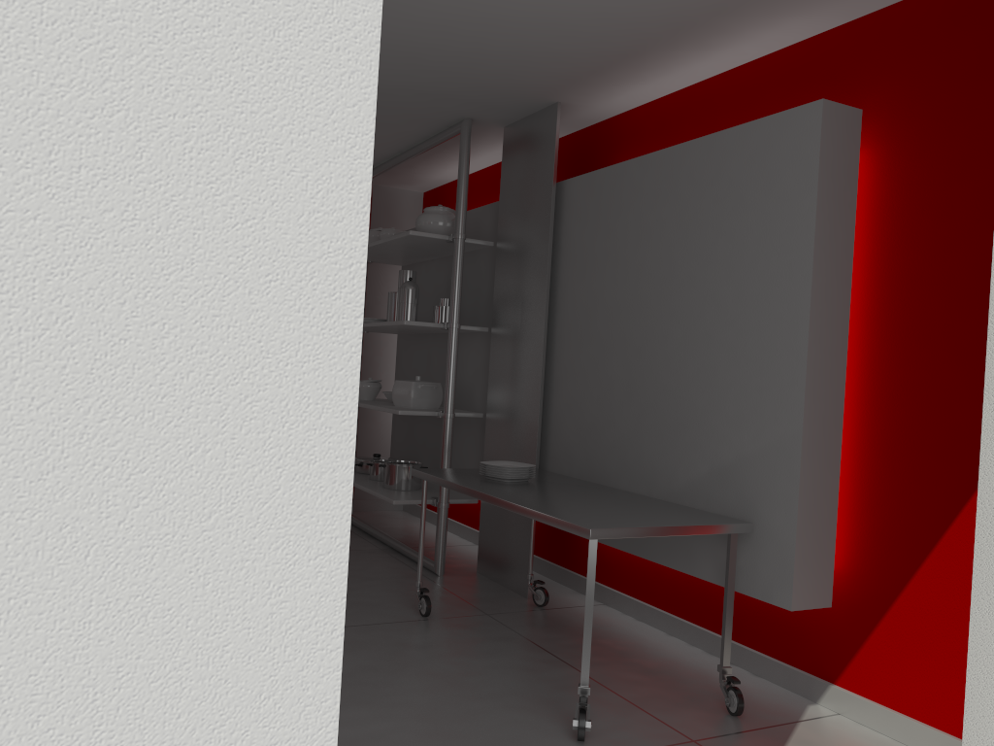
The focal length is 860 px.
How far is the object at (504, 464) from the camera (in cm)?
397.2
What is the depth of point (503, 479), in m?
3.962
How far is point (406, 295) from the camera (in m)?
5.263
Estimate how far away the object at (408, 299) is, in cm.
514.1
